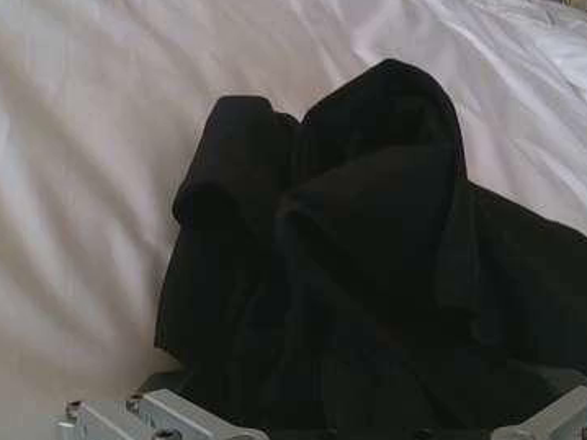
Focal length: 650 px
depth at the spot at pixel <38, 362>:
6.9 inches.
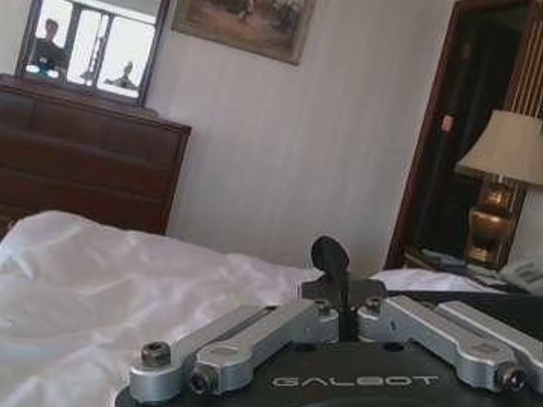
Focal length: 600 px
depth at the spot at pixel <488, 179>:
110.2 inches.
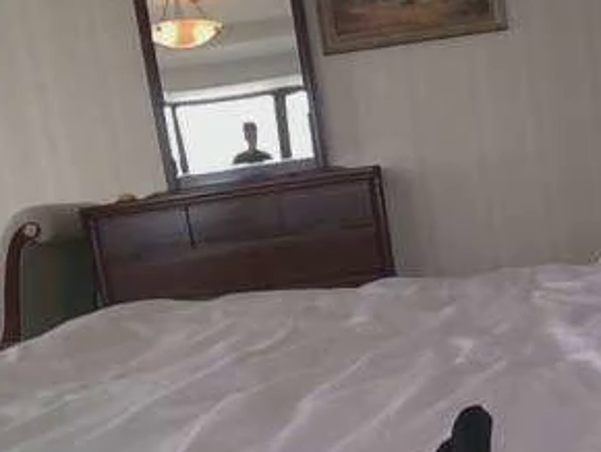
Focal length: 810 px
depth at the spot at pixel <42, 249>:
127.3 inches.
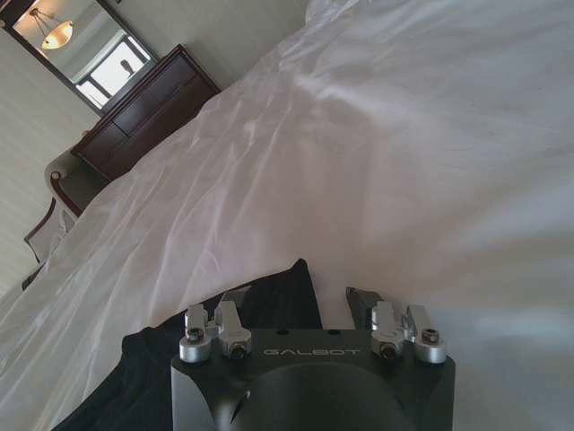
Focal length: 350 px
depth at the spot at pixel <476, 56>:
10.4 inches.
